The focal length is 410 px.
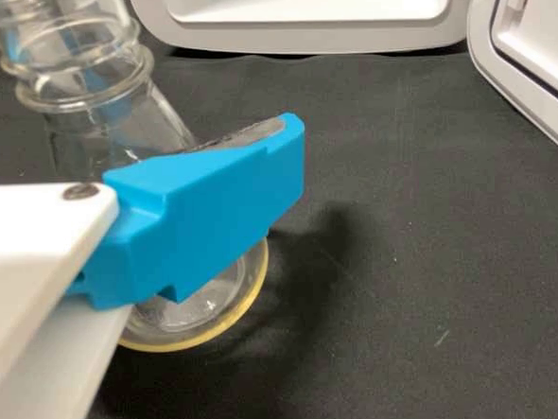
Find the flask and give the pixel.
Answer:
(84, 64)

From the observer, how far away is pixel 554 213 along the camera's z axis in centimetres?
19.8

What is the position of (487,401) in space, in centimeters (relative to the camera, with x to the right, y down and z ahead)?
(7.3, 6.8, 14.7)

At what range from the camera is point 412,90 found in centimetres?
28.0

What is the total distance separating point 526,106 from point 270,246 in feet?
0.56

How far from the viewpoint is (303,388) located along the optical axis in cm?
15.8

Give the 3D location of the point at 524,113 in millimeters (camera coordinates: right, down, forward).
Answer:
(144, -56, 245)

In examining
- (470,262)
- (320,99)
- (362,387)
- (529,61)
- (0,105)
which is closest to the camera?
(362,387)

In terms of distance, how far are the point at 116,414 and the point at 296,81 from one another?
0.24 m

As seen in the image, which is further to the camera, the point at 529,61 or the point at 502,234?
the point at 529,61

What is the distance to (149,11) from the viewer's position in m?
0.33

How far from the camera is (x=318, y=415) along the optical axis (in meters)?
0.15

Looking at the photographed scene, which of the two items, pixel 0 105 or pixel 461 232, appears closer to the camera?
pixel 461 232

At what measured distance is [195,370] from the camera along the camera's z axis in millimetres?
167

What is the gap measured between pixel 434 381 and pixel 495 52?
203 mm

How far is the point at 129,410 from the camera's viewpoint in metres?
0.16

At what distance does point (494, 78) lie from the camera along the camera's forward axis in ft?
0.86

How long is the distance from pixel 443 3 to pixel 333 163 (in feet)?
0.48
